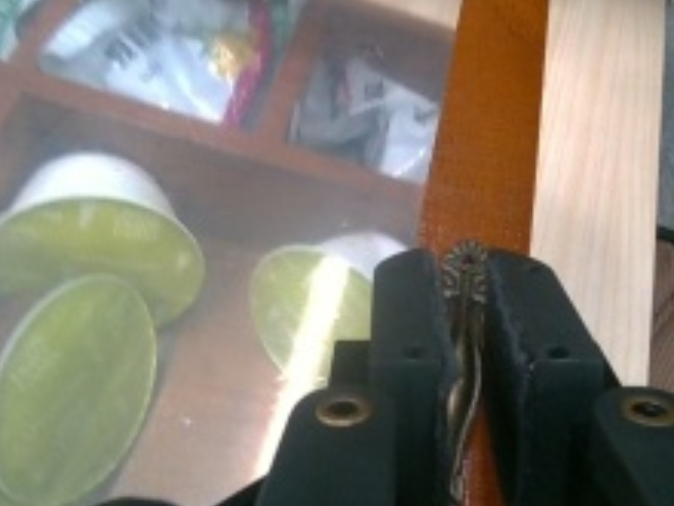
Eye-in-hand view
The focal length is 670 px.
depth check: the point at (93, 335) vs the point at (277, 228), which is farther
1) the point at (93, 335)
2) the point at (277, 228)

2) the point at (277, 228)

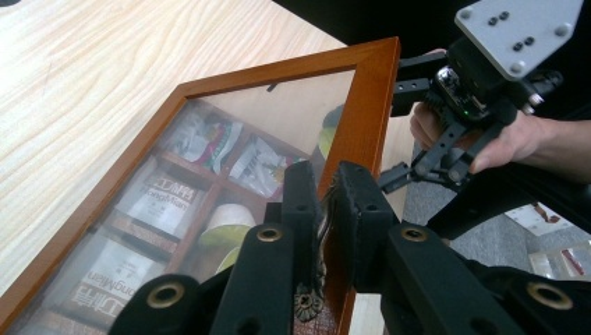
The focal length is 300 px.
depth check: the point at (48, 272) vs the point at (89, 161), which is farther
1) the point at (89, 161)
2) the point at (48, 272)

1) the point at (89, 161)

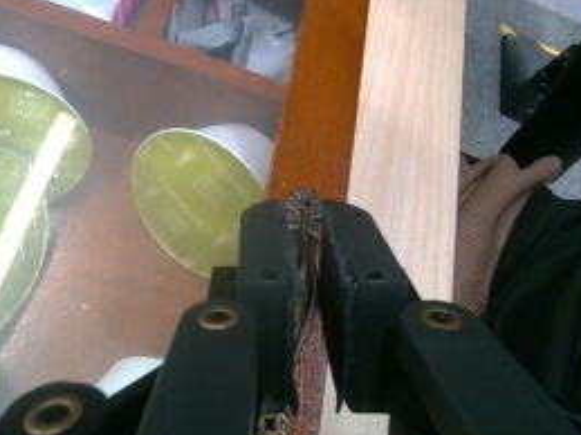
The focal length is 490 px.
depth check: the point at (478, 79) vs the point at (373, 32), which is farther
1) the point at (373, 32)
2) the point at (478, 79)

2) the point at (478, 79)

